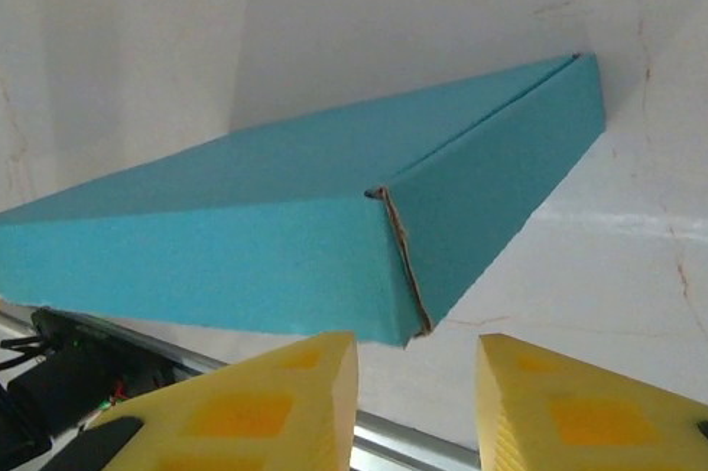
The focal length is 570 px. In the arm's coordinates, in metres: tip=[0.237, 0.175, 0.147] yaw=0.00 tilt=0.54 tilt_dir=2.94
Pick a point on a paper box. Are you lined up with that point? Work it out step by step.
Paper box: pixel (356, 217)
Where the gripper would land: (472, 294)
Gap right in the picture ~ -0.016 m
Gap up in the picture ~ 0.019 m
Picture right, in the arm's axes = (cos(yaw), sin(yaw)) = (cos(0.00), sin(0.00)) = (1.000, 0.000)
Picture up, in the arm's axes = (-sin(yaw), cos(yaw)) = (0.000, 1.000)
Move = gap right * picture right + gap up * picture up = -0.016 * (1.000, 0.000) + 0.019 * (0.000, 1.000) = (-0.016, 0.019) m
Target = tip + move = (0.237, 0.175) + (-0.016, 0.019) = (0.221, 0.194) m
Length of the move = sqrt((-0.016)**2 + 0.019**2) = 0.025 m
Lined up (within 0.02 m)? 0.025 >= 0.02, so no
